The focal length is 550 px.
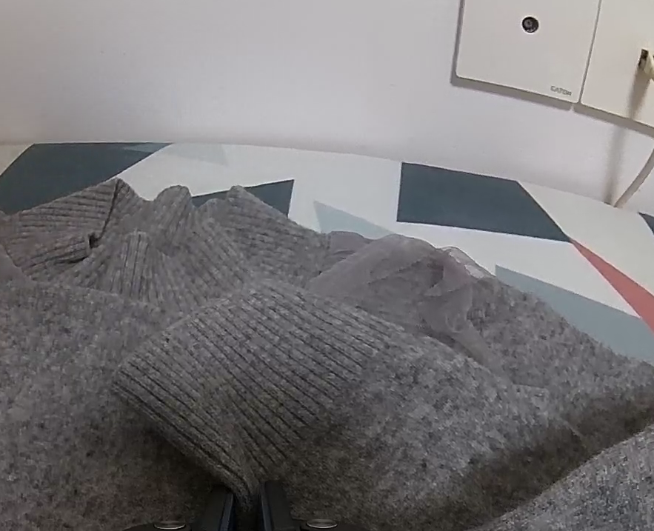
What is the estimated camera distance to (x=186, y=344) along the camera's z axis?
0.158m

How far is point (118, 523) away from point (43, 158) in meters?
0.311

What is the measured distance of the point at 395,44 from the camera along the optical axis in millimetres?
334

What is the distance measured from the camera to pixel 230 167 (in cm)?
34.7

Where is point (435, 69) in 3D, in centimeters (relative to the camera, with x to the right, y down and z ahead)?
(7.3, -12.9, 34.0)

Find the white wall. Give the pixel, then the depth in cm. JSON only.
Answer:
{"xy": [198, 3], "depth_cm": 32.5}

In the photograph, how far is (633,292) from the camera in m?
0.286

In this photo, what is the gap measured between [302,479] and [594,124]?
323mm

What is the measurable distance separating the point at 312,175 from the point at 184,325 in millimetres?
199

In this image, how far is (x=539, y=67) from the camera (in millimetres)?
327

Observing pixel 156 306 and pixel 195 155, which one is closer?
pixel 156 306

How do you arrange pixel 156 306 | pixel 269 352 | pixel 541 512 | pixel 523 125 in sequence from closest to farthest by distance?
pixel 541 512, pixel 269 352, pixel 156 306, pixel 523 125

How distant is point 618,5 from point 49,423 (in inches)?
15.03

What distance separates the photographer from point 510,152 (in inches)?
14.41

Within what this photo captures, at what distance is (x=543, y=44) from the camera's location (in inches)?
12.47

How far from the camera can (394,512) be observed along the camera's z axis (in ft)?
0.450

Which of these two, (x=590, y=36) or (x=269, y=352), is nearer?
(x=269, y=352)

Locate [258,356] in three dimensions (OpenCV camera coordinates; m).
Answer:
(-0.020, 0.027, 0.160)
